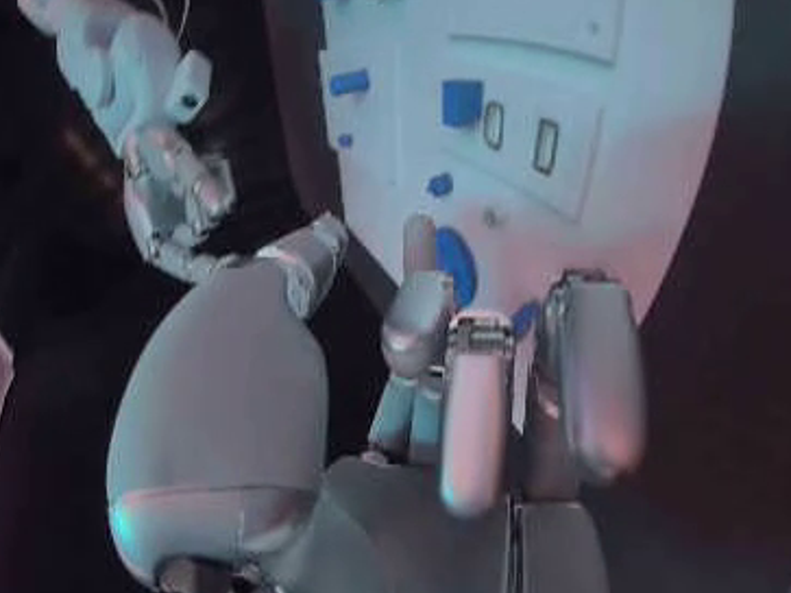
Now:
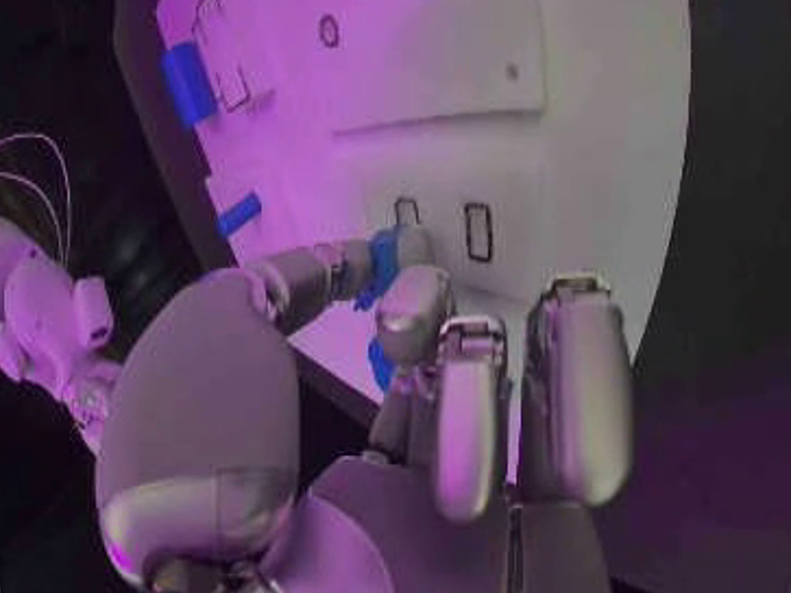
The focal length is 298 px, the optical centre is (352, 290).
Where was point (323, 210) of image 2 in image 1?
[424, 98]
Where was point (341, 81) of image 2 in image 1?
out of view
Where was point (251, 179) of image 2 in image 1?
[368, 57]
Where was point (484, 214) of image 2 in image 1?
[553, 132]
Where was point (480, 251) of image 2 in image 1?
[543, 164]
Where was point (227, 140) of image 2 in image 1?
[353, 20]
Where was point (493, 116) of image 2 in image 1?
[575, 58]
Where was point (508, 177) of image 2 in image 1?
[577, 108]
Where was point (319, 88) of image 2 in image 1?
out of view
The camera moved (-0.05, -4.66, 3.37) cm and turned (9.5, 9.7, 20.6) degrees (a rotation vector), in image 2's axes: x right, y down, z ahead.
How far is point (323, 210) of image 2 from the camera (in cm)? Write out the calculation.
In image 1: (424, 98)
Lens distortion: too large to triangulate
Estimated depth ≈ 20.0 cm
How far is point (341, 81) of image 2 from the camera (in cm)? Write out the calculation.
In image 1: out of view, so can't triangulate
Estimated depth ≈ 13.2 cm
